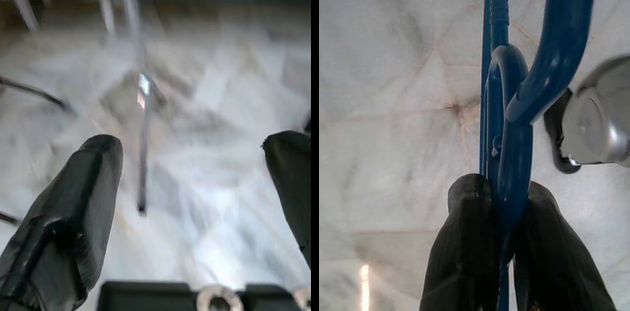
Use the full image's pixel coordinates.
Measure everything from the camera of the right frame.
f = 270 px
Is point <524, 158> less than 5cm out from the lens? no
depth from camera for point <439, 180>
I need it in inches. 26.5in
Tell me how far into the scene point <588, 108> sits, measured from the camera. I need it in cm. 27.3cm
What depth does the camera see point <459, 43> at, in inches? 23.3in
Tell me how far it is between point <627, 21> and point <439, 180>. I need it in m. 0.542m
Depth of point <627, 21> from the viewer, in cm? 54.3cm
